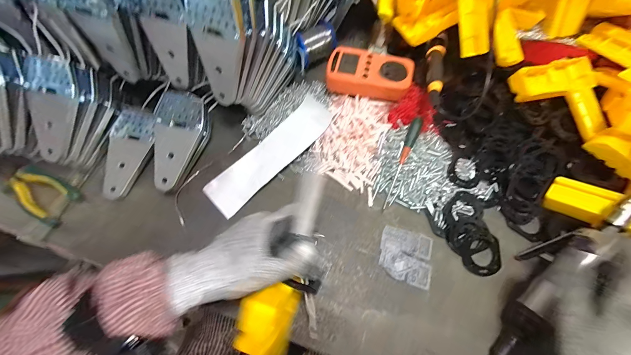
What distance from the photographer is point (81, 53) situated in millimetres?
362

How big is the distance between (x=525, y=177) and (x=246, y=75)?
0.416 meters

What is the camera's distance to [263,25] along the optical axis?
1.106ft

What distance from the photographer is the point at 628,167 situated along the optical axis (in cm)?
33.5

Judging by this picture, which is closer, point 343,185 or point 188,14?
point 188,14

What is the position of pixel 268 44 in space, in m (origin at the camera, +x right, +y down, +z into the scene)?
(-0.063, -0.179, 0.364)

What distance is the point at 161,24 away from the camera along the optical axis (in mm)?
325

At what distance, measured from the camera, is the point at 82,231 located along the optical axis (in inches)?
15.25

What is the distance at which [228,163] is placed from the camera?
1.368 feet

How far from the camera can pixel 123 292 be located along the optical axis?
0.797 feet

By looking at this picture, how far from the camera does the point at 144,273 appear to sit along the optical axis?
0.830 feet

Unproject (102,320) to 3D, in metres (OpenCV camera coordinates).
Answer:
(-0.182, 0.122, 0.232)

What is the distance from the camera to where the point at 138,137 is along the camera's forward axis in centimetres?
41.1

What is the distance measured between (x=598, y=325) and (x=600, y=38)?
1.351 feet

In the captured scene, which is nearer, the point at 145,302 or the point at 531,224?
the point at 145,302

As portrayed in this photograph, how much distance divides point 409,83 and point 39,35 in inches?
19.29

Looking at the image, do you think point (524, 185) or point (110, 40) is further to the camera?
point (524, 185)

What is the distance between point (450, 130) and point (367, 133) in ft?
0.403

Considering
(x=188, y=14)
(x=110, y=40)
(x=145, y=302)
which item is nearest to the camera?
(x=145, y=302)

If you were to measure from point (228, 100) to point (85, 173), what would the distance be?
0.820 feet

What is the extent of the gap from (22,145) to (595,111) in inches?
32.63

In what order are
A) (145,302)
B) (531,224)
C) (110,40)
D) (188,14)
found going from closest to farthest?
(145,302) → (188,14) → (110,40) → (531,224)

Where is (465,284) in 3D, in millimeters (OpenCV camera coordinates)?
(197, 141, 355)
